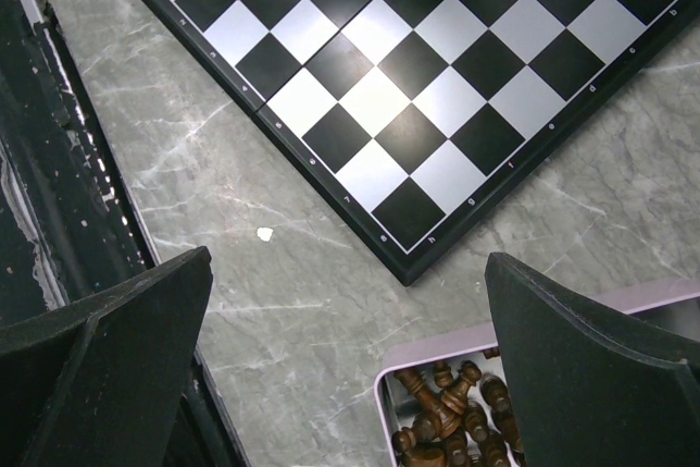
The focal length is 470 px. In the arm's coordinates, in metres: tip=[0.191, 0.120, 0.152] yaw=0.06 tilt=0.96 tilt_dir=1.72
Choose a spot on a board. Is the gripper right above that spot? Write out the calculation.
Board: at (417, 61)
Where the gripper would land: (383, 254)
Offset right in the picture ≈ 0.022 m
Offset up in the picture ≈ 0.116 m
Picture right, in the arm's axes = (cos(yaw), sin(yaw)) = (cos(0.06), sin(0.06)) = (0.998, 0.060)
Picture up, in the arm's axes = (-sin(yaw), cos(yaw)) = (-0.060, 0.998)
Move = offset right · picture right + offset up · picture up = 0.022 · (0.998, 0.060) + 0.116 · (-0.060, 0.998) = (0.015, 0.117) m
Target = tip + move = (0.191, 0.120) + (0.015, 0.117) = (0.206, 0.237) m
Length of the move = √(0.015² + 0.117²) = 0.118 m
Lined up (within 0.02 m)? 0.118 ≥ 0.02, so no
